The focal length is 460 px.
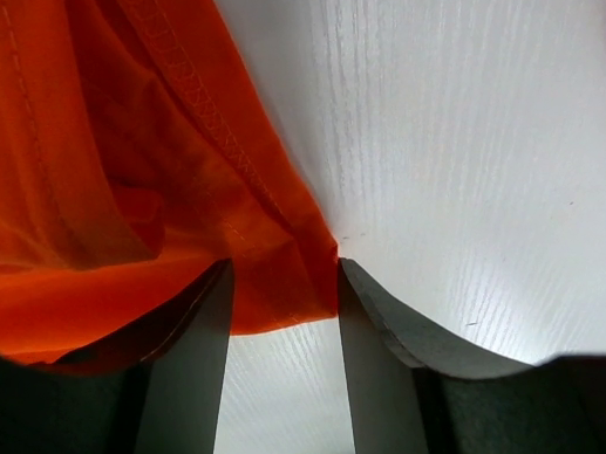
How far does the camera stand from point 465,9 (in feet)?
0.36

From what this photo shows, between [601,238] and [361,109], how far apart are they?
0.14 m

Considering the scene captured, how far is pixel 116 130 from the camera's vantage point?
0.359 ft

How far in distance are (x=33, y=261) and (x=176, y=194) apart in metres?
0.04

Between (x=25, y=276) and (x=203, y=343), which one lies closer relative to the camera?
(x=203, y=343)

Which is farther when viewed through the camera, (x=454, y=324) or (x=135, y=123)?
(x=454, y=324)

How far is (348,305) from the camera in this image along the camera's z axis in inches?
5.10

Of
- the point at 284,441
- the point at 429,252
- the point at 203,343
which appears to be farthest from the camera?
the point at 284,441

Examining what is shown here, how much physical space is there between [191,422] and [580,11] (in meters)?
0.13

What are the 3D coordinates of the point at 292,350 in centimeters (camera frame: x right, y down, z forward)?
(-0.5, 5.8, 21.7)

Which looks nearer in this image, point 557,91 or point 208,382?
point 208,382

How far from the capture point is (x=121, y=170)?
0.12m

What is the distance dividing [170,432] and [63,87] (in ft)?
0.21

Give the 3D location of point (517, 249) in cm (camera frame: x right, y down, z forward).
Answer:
(8.7, 0.9, 18.9)

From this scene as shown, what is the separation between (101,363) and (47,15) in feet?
0.19

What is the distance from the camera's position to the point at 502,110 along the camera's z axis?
0.13 m

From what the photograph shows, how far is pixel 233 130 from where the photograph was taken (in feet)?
0.39

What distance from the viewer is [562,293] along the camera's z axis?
0.22 m

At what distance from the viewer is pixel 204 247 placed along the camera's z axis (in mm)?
142

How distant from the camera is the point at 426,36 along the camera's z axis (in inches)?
4.42

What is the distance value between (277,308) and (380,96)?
0.248 feet

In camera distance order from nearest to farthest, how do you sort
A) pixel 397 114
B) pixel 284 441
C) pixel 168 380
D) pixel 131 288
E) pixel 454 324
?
pixel 168 380 → pixel 397 114 → pixel 131 288 → pixel 454 324 → pixel 284 441

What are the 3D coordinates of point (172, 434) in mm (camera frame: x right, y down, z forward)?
(-23, 36, 80)
